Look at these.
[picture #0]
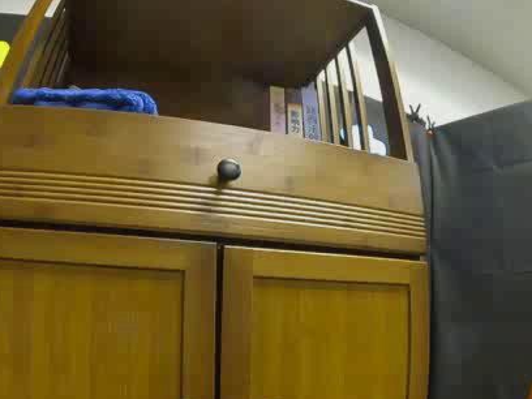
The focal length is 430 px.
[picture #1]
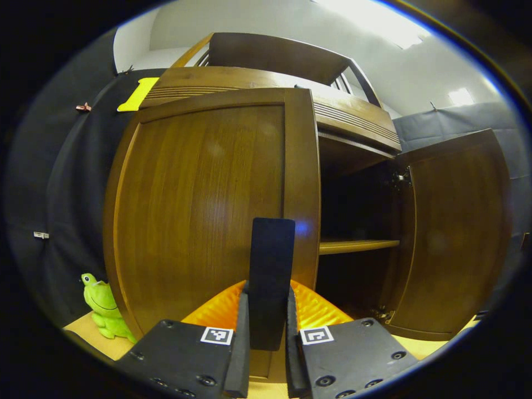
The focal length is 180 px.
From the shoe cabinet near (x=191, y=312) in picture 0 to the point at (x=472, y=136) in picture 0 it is 1.33 meters.
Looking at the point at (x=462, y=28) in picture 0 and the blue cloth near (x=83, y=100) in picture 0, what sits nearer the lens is the blue cloth near (x=83, y=100) in picture 0.
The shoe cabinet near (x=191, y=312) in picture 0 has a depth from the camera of 0.40 meters.
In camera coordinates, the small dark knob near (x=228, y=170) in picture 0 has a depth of 0.46 meters.
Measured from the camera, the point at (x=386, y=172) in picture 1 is 0.37 meters away.
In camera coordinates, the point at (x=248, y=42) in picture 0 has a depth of 0.87 meters.
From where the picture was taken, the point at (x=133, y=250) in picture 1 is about 0.17 meters away.
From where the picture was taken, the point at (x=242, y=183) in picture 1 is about 0.17 meters away.
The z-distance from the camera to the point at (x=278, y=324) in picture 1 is 0.10 meters.
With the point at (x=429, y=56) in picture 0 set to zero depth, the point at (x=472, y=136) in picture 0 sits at -0.86 meters.
